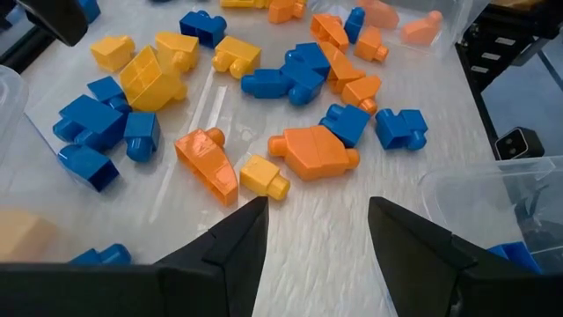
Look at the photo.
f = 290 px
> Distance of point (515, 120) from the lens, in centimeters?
Roughly 178.2 centimeters.
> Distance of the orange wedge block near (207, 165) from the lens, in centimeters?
Roughly 32.7 centimeters.
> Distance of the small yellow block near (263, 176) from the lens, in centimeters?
Roughly 33.0 centimeters.
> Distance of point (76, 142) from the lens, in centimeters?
Roughly 32.7 centimeters.
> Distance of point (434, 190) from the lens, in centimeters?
Roughly 21.1 centimeters.
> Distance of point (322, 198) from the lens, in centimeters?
Roughly 36.1 centimeters.
